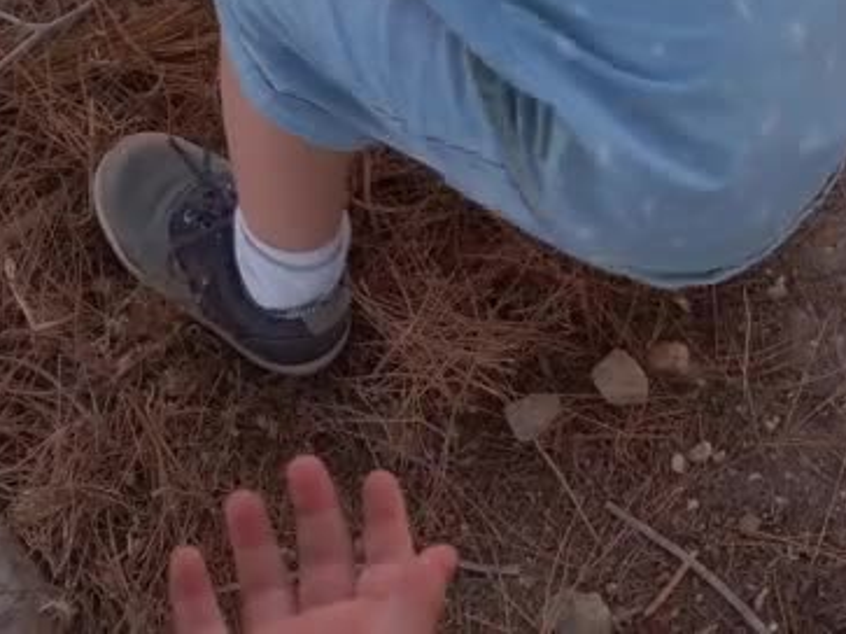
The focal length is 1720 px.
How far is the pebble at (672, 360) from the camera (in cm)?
155.4
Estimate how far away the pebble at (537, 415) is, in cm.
153.6
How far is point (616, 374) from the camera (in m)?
1.54
